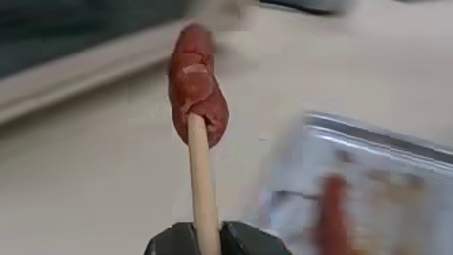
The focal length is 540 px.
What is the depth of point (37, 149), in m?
0.351
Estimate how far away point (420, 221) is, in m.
0.332
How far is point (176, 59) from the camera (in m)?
0.156
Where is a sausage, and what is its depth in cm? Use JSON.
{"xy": [194, 89], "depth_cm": 14.2}
